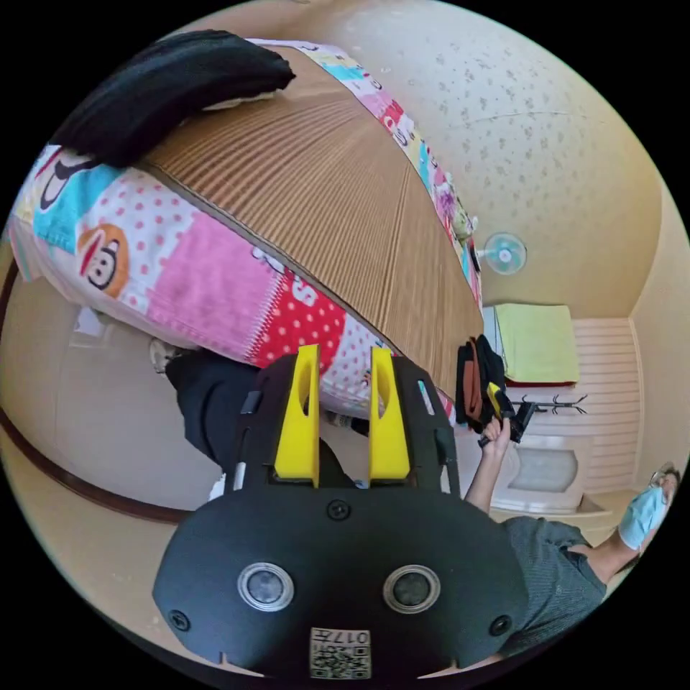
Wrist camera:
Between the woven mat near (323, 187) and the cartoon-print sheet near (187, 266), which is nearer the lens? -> The cartoon-print sheet.
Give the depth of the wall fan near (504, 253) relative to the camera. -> 110.2cm.
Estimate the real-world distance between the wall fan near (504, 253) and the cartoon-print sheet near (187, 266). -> 172.2cm.
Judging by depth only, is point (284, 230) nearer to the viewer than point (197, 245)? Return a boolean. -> False
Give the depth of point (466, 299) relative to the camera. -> 92.8cm.
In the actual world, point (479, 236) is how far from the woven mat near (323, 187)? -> 166.3cm.
